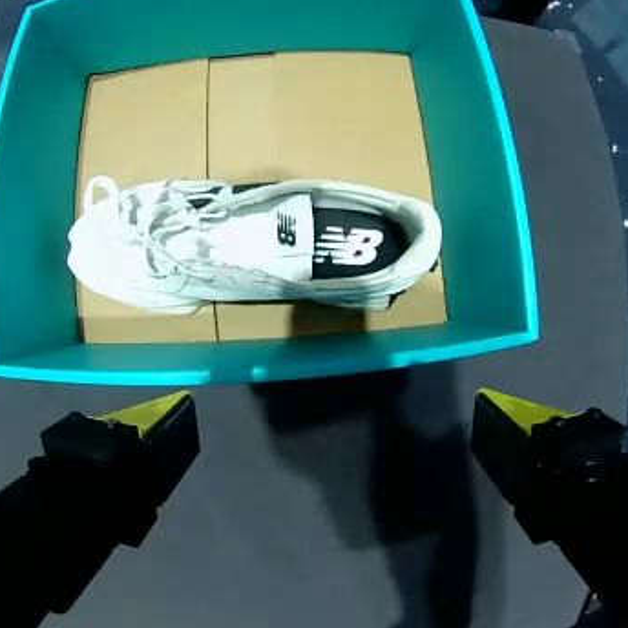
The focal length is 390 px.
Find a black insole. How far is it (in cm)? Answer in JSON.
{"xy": [356, 241], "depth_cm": 29.6}
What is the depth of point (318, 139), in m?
0.35
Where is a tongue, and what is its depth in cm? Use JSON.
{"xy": [267, 236], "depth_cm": 24.0}
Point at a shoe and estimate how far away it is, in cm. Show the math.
Location: (177, 245)
Opposite edges: (253, 299), (255, 184)
Span in pixels = √((255 − 253)² + (299 − 184)²) = 115 px
Real span ≈ 7.4 cm
Depth = focal length × real span ÷ span in pixels = 390 × 7.4 ÷ 115 = 25.1 cm
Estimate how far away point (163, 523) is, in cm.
30.4
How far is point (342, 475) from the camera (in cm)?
33.2
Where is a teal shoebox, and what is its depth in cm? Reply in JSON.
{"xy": [300, 2], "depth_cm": 28.0}
